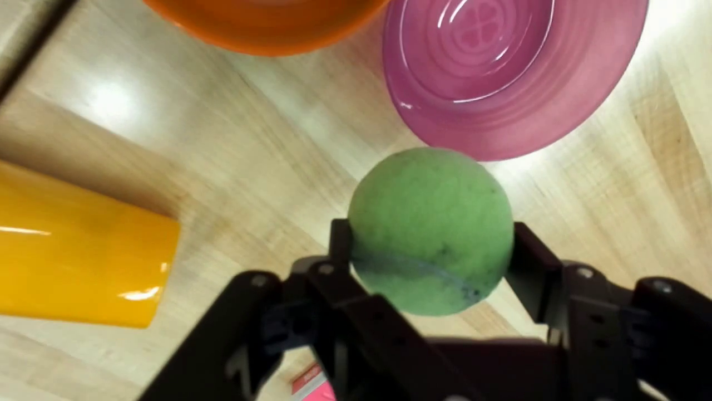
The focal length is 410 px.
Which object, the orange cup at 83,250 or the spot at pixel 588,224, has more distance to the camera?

spot at pixel 588,224

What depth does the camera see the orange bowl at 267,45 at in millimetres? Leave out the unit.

157

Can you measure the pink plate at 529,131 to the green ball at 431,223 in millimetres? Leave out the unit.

117

